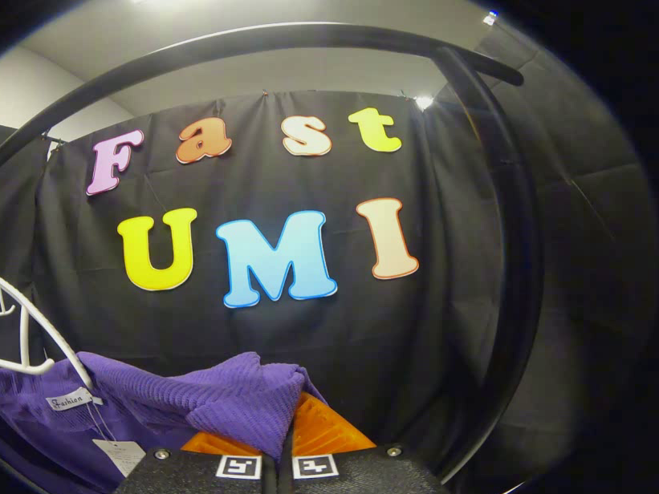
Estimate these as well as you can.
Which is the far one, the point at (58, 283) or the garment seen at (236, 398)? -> The point at (58, 283)
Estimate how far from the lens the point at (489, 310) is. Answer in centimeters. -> ~65.0 centimeters
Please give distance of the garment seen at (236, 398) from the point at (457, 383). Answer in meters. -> ~0.996 meters
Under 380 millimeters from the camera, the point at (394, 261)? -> No
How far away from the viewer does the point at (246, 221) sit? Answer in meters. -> ~0.828 meters
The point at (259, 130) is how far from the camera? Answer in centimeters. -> ~92.6 centimeters
